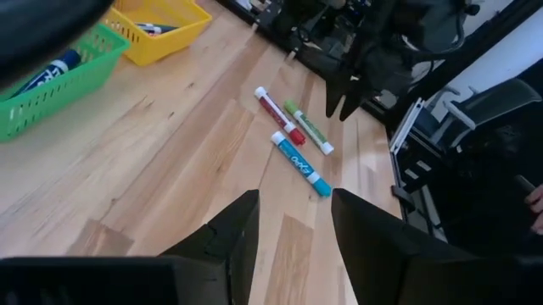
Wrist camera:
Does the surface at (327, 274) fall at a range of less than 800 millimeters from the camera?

yes

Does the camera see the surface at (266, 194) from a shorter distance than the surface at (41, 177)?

no

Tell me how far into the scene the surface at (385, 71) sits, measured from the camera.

390 millimeters

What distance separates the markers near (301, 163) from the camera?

403 millimeters

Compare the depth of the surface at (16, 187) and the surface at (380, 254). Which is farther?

the surface at (16, 187)

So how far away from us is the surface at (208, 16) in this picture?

428 millimeters

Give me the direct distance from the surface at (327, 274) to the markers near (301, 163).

152 millimeters

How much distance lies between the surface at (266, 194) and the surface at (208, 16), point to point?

294 millimeters

